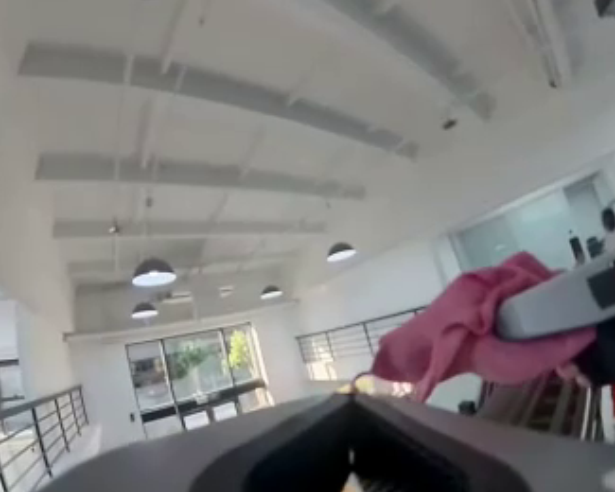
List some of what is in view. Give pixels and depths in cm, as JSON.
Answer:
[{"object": "cloth", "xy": [483, 322], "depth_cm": 15.8}]

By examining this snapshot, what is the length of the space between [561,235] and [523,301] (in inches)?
248.96

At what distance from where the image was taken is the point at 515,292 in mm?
155

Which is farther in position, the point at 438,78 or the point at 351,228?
the point at 351,228

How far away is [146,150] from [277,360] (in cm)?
573.6

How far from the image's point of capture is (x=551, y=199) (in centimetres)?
442.9

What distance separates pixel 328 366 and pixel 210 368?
10.042 ft

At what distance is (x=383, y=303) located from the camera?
19.162ft

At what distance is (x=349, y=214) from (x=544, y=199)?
4187 mm

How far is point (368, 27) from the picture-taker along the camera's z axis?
217.3cm

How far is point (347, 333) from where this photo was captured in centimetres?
659.2

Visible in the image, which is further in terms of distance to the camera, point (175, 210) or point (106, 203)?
point (175, 210)

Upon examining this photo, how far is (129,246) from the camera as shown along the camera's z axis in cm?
513.2

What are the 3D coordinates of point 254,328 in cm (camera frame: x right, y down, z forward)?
(-138.6, 210.7, 716.4)

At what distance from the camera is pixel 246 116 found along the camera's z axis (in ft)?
10.977

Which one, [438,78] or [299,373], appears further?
[299,373]

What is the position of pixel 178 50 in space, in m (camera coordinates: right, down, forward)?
(-1.226, -1.800, 2.278)

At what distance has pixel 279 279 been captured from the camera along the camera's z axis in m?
7.777
